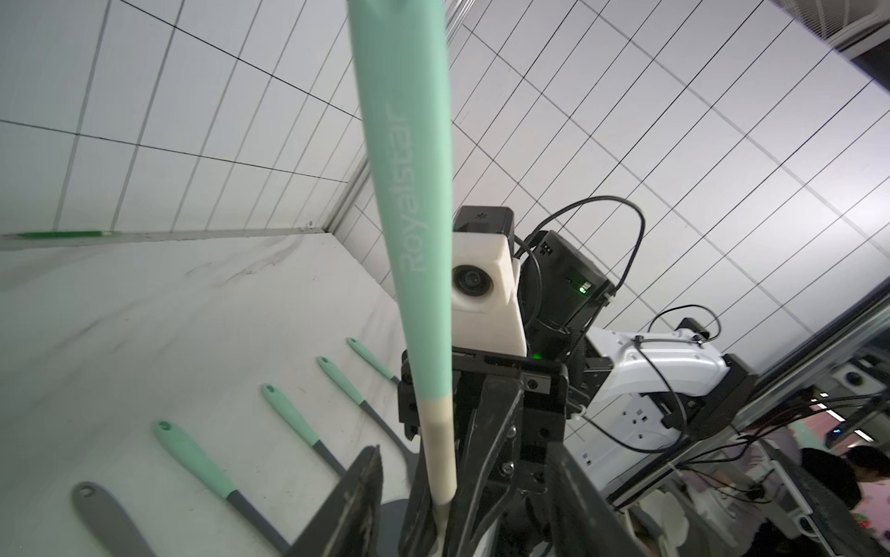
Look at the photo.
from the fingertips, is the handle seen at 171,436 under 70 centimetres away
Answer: Yes.
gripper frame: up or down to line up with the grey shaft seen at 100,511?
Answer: Down.
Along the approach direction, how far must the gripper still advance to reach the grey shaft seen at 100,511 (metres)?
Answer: Roughly 0.095 metres.
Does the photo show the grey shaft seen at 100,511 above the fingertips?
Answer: No.
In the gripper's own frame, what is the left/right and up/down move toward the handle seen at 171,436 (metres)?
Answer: Left 0.314 metres, down 0.207 metres.
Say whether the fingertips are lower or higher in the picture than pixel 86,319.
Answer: Lower.
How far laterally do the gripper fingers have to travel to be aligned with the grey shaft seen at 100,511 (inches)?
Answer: Left 12.3 inches.
